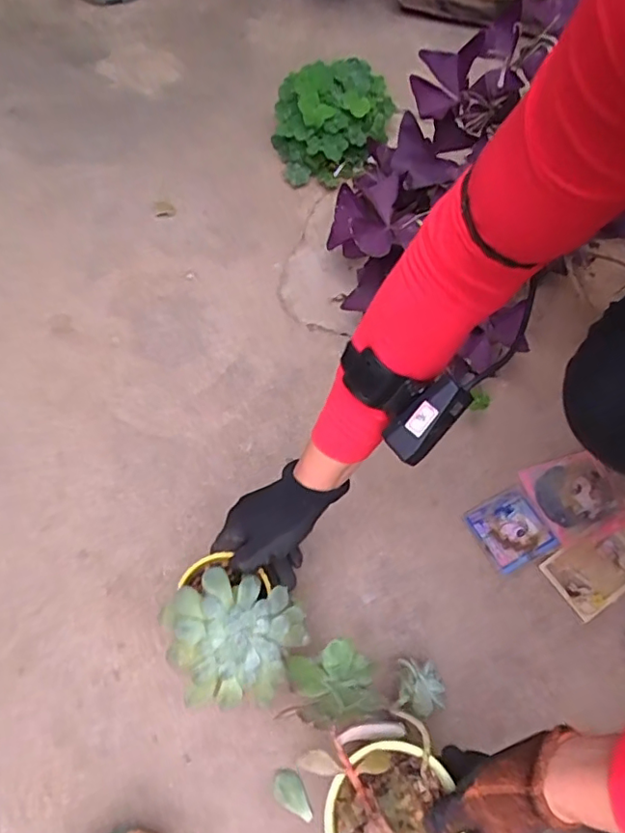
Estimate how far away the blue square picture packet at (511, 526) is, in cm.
65.1
